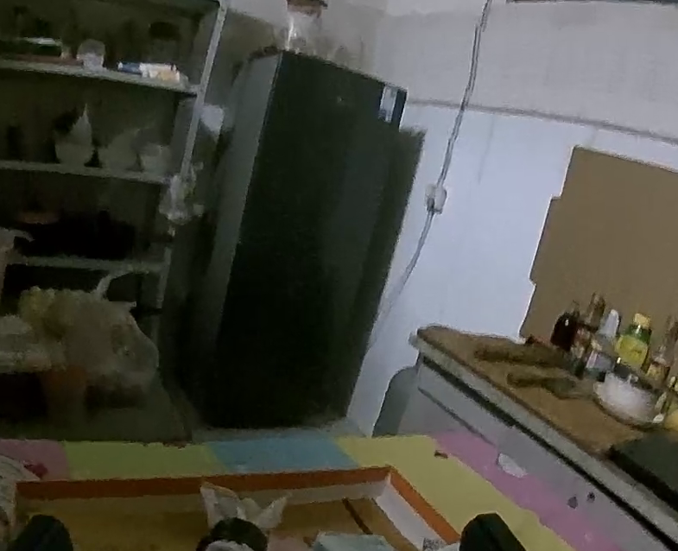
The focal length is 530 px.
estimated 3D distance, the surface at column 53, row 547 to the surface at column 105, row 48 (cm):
221.9
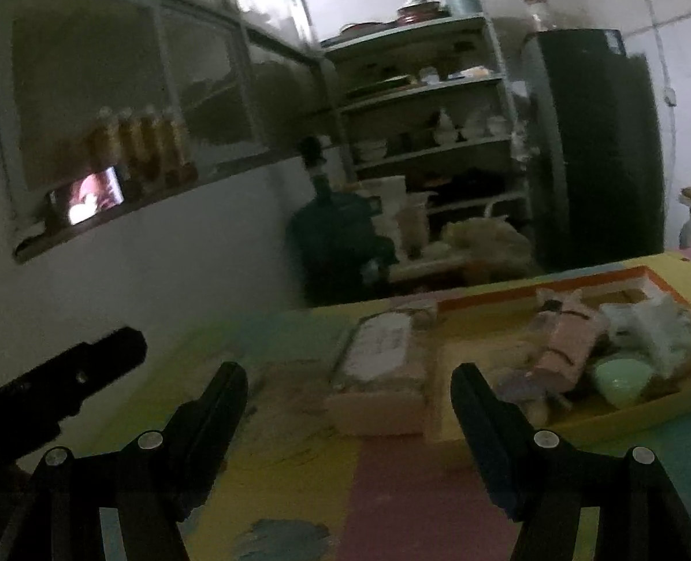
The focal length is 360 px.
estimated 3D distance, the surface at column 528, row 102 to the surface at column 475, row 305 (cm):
209.4
